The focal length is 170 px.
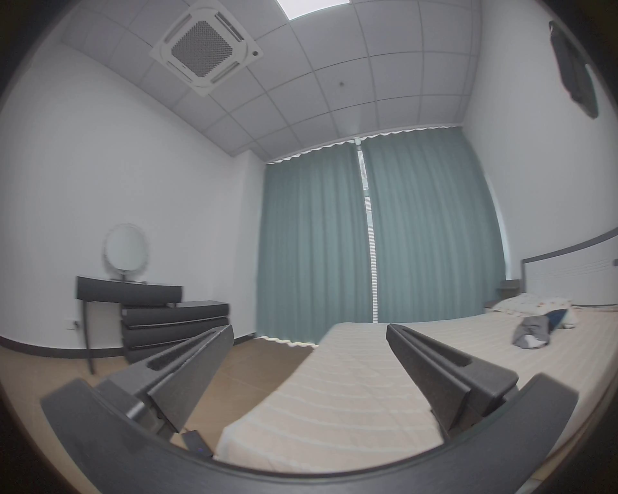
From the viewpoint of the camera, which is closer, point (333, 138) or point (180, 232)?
point (180, 232)

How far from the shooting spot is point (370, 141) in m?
2.135

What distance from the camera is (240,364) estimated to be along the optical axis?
133.0 cm

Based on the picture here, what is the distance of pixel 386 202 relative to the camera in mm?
1913

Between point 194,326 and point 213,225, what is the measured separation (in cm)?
140.6

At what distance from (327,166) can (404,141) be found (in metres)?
1.206

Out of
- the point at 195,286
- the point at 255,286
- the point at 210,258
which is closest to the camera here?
the point at 195,286

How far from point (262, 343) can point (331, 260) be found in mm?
1413

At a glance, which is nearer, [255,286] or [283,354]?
[283,354]

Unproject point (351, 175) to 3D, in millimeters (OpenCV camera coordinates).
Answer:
(596, -986, 2150)

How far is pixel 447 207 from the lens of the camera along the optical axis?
5.263 ft

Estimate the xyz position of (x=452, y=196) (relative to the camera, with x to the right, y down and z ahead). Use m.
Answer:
(1.746, -0.614, 1.589)

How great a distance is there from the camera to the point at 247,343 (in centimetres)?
191.8

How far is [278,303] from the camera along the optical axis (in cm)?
219.3

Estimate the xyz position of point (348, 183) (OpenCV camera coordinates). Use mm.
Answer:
(540, -868, 2149)

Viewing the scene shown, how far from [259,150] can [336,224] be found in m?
1.818

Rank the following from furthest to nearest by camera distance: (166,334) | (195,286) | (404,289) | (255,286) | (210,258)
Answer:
(255,286), (210,258), (195,286), (404,289), (166,334)

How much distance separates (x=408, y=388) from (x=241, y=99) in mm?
2801

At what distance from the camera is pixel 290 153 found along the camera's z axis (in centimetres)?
260.6

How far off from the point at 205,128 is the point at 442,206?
3329 millimetres

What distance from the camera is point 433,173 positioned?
1724 mm

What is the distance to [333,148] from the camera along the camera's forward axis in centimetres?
235.2

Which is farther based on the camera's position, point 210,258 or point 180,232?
point 210,258
